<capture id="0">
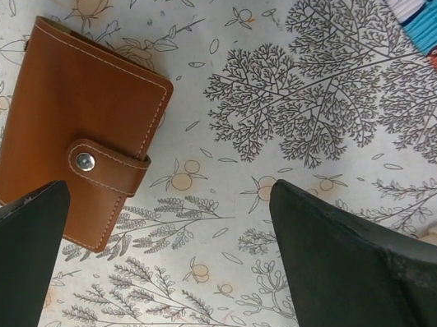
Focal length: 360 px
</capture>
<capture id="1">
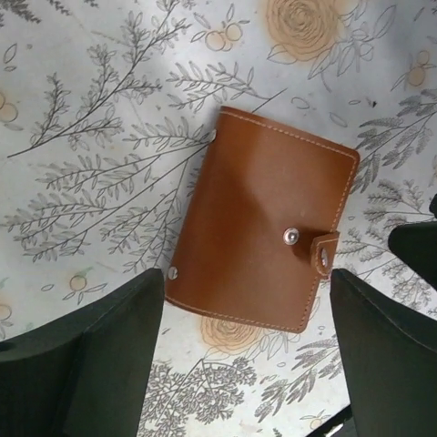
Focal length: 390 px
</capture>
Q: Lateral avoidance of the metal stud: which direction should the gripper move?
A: left
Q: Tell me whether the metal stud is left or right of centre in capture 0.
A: left
